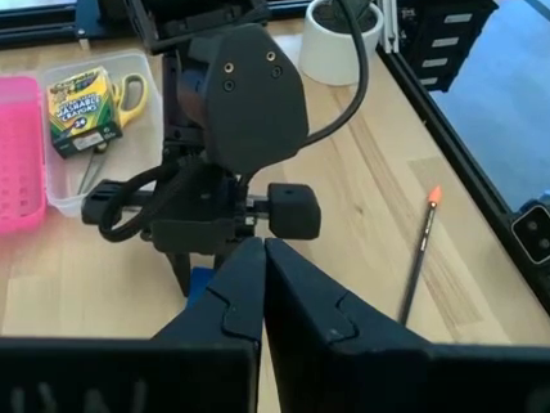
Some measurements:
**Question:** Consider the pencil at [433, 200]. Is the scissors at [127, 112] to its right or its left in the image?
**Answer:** left

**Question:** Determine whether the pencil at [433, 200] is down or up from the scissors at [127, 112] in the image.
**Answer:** down

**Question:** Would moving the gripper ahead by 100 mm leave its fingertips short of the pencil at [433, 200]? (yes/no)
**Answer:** yes

